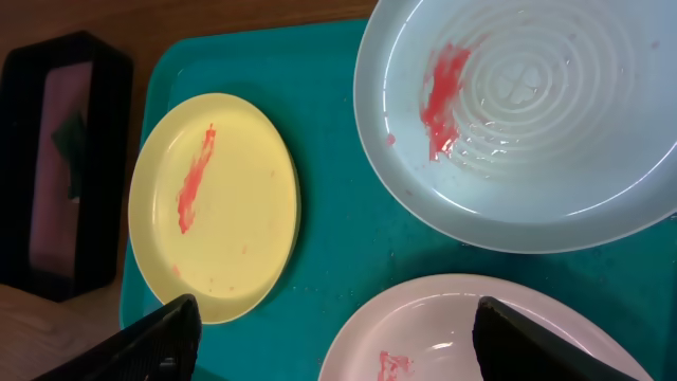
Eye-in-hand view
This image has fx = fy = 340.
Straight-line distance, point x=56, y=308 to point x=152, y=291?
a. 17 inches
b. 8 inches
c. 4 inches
b. 8 inches

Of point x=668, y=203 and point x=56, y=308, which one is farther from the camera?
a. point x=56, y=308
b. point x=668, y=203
a. point x=56, y=308

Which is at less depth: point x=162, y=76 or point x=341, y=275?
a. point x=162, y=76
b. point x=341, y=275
b. point x=341, y=275

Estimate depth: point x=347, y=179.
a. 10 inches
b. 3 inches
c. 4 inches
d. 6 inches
a. 10 inches

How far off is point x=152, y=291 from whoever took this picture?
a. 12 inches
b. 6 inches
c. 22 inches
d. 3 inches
a. 12 inches

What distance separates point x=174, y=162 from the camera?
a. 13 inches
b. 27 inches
a. 13 inches

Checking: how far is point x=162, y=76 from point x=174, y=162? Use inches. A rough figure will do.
3 inches.

